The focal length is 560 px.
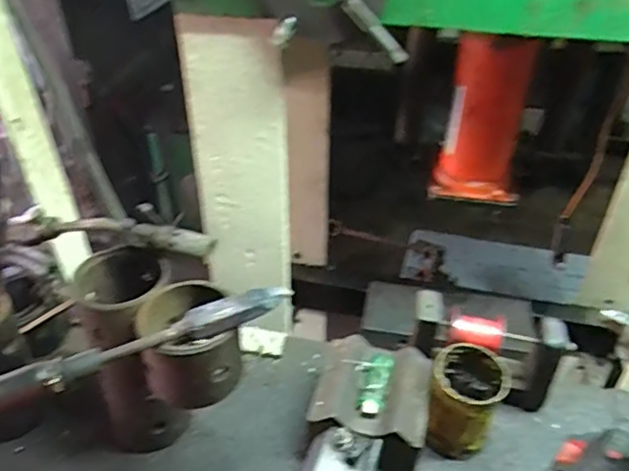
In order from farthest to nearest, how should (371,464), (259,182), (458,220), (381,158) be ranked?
(458,220) → (381,158) → (259,182) → (371,464)

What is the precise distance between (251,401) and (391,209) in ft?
4.893

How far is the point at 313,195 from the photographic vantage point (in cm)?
115.4

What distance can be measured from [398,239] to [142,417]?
5.453ft

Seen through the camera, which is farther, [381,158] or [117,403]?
[381,158]

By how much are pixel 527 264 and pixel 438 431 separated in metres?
1.024

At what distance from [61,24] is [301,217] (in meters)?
1.145

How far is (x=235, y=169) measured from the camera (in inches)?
30.57

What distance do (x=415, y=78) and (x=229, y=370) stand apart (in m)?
0.512

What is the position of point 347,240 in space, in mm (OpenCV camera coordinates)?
(121, 19, 2094)

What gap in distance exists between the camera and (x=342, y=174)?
1.955m

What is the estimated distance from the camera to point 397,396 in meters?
0.603

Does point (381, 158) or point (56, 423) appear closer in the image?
point (56, 423)

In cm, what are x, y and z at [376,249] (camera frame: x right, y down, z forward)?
(23.5, 5.2, 212.1)

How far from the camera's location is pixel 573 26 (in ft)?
1.843

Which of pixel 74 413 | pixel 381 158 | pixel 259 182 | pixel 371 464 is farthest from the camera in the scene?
pixel 381 158

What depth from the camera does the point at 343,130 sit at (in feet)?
6.099

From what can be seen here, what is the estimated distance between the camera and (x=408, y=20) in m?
0.598

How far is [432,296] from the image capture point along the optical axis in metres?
0.627

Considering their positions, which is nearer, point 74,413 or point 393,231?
point 74,413

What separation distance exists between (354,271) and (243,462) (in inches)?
59.97

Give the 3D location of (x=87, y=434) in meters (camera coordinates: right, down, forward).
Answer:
(-0.260, 0.227, 0.646)

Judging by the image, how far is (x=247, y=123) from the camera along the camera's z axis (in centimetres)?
72.2
